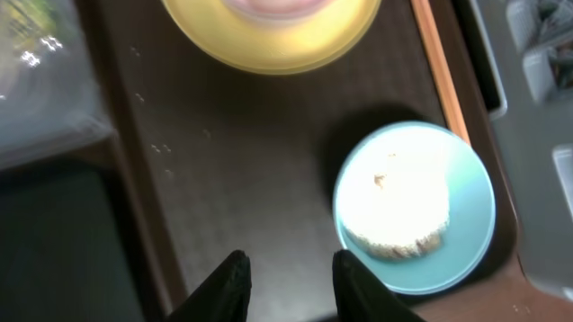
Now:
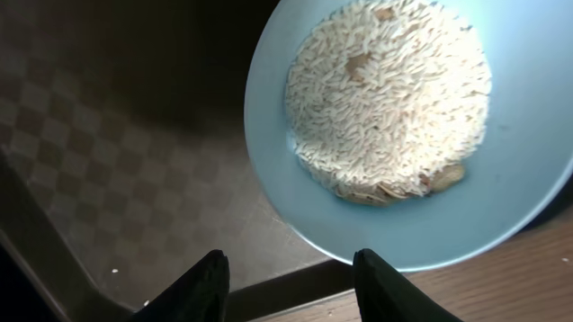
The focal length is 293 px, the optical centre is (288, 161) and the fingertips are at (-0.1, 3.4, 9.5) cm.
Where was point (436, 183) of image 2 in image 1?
[427, 248]
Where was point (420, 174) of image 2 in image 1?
[417, 243]
